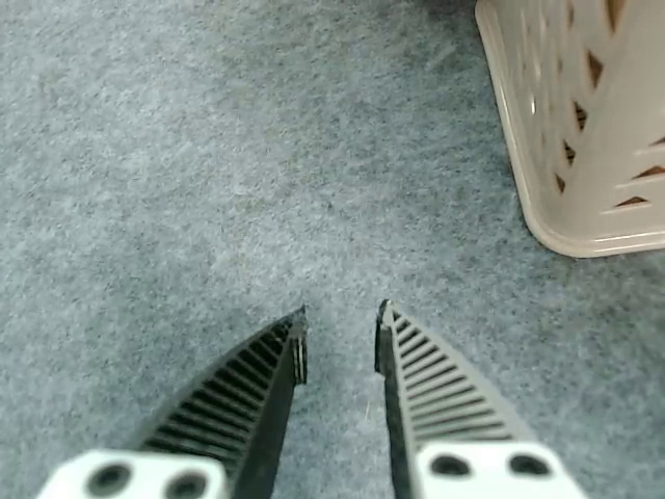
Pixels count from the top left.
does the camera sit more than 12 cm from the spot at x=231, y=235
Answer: yes
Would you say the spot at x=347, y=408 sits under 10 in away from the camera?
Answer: yes
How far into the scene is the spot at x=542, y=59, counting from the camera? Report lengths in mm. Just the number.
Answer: 132
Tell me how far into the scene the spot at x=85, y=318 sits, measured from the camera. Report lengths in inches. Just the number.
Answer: 7.7
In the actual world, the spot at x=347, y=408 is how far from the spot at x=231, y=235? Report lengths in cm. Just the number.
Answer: 8.6
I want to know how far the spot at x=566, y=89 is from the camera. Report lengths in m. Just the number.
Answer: 0.117
